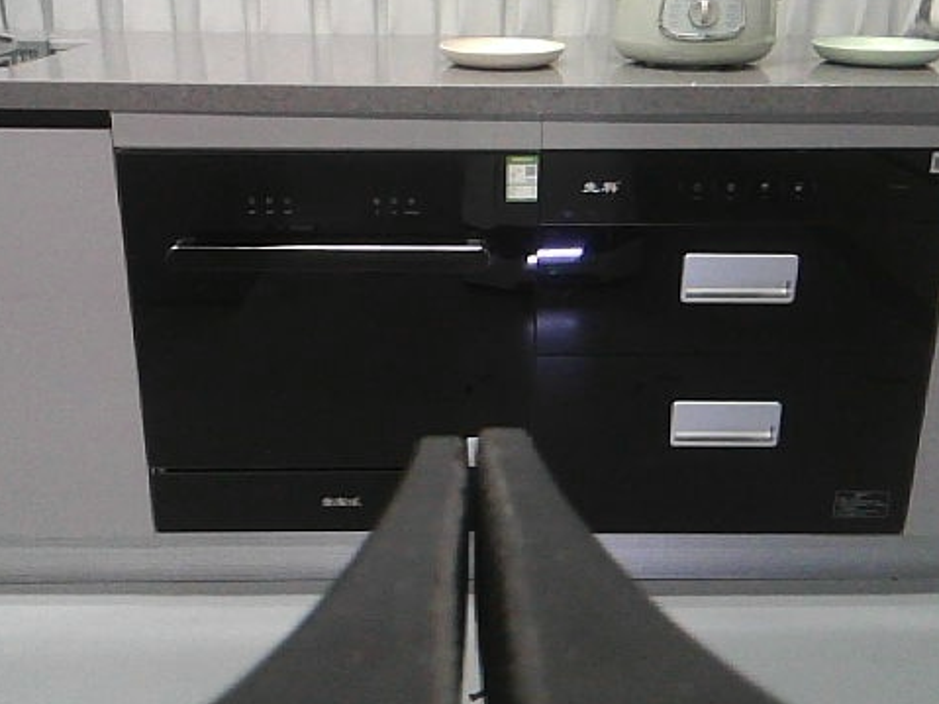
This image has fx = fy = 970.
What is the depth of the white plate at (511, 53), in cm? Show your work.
Physical size ≈ 17.1 cm
Edges: (444, 53), (559, 53)
Apparent size = 559 - 444 = 115 px
Distance from the camera = focal length * physical size / apparent size = 970 * 17.1 / 115 = 144.2 cm
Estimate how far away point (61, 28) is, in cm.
188.9
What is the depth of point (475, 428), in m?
1.48
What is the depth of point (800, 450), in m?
1.49
